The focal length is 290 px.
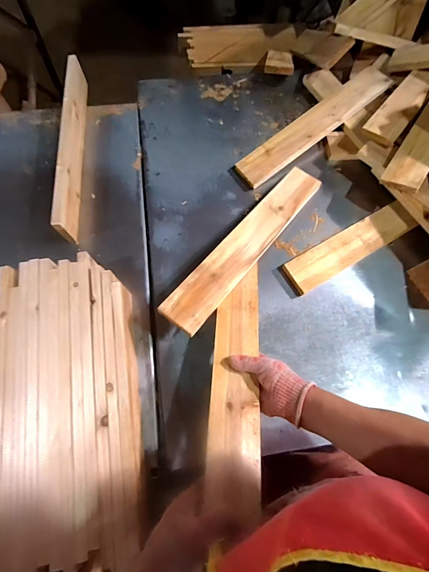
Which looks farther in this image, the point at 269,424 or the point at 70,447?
the point at 269,424

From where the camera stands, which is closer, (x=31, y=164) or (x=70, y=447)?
(x=70, y=447)

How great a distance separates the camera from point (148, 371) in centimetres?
60.2

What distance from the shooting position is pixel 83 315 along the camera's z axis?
56.0 cm

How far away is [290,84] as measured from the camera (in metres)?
0.908

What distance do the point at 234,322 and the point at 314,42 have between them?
3.138 ft

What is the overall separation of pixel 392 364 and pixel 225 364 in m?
0.380

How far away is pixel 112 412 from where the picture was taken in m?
0.501

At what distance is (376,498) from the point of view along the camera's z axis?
0.741 ft

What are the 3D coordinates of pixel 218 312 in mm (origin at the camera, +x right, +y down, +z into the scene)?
(8, 50, 563)

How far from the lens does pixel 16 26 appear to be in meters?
1.464

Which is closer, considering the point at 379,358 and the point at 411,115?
the point at 379,358

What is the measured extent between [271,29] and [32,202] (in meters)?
1.331

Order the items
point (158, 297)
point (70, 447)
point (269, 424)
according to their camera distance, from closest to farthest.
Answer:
point (70, 447) < point (269, 424) < point (158, 297)

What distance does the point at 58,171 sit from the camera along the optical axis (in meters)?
0.670

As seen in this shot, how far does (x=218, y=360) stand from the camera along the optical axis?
1.660 ft

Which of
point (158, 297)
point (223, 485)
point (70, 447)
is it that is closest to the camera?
point (223, 485)

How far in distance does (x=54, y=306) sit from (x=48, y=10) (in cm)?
229.7

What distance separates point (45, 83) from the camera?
169.0 cm

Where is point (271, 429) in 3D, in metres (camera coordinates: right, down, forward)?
(0.110, 0.278, 0.566)

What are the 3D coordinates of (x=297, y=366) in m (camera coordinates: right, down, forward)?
(0.174, 0.169, 0.613)

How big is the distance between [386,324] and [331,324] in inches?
4.81

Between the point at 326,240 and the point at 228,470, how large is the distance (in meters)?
0.523
